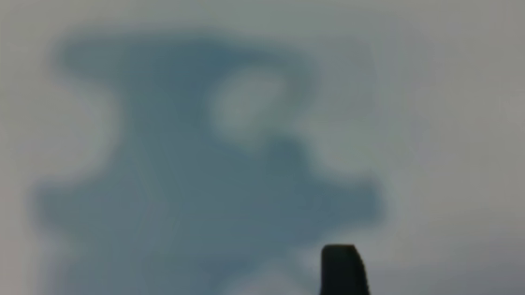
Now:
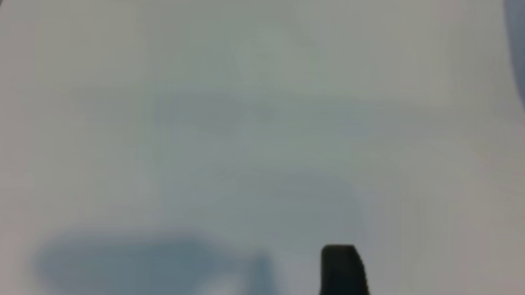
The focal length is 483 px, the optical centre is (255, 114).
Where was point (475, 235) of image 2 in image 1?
[511, 164]
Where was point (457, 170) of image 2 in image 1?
[498, 87]
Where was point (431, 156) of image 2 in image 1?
[470, 70]
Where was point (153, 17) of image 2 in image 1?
out of view
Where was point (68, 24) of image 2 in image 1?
out of view
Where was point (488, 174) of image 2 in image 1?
out of view
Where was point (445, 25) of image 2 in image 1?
out of view
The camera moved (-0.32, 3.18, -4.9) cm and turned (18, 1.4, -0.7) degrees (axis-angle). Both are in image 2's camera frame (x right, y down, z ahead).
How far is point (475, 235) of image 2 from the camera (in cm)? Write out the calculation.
Same point in image 1: (511, 164)
Lens distortion: small
Without the rotation = (511, 164) rotated by (-18, -1.4, 0.7) degrees = (516, 330)
Parallax in y = 330 - 235 = 95 px
Pixels from centre = 330 - 114 = 216 px
Depth = (focal length * move down - pixels from centre * move ahead) / parallax = (483 * 3.18 - 216 * (-4.9)) / 95 = (1535.94 - (-1058.4)) / 95 = 2594.34 / 95 = 27.3 cm
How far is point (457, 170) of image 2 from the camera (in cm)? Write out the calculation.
Same point in image 1: (498, 87)
Lens distortion: small
Without the rotation = (498, 87) rotated by (-18, -1.4, 0.7) degrees = (491, 244)
Parallax in y = 244 - 170 = 74 px
Pixels from centre = 244 - 114 = 130 px
Depth = (focal length * move down - pixels from centre * move ahead) / parallax = (483 * 3.18 - 130 * (-4.9)) / 74 = (1535.94 - (-637)) / 74 = 2172.94 / 74 = 29.4 cm
